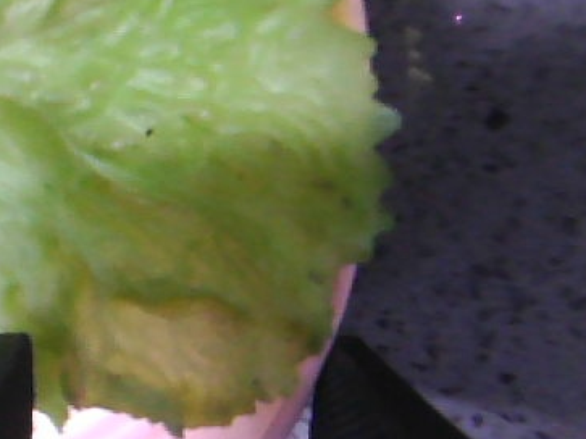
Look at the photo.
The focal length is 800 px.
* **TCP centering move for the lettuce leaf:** left 20 mm and up 45 mm
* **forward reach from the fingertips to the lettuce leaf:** 19 mm
